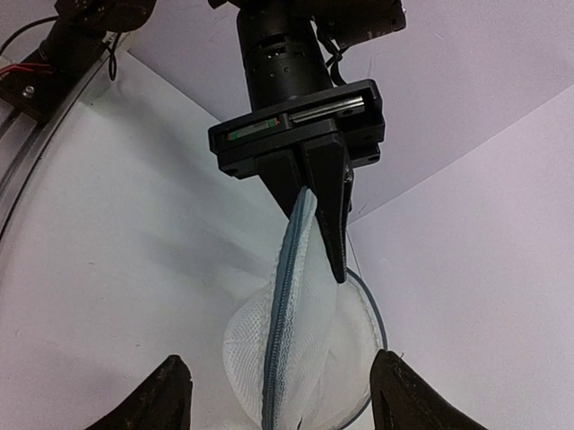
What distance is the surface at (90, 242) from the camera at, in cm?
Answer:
Close to 24 centimeters.
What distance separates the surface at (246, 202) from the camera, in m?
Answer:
About 0.50 meters from the camera.
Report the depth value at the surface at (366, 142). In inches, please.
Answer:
The depth is 7 inches.
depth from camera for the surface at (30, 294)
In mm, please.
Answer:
It's 172 millimeters away.
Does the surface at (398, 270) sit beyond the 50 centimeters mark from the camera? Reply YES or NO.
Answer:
YES.
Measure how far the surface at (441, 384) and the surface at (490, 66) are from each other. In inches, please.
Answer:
Looks like 29 inches.
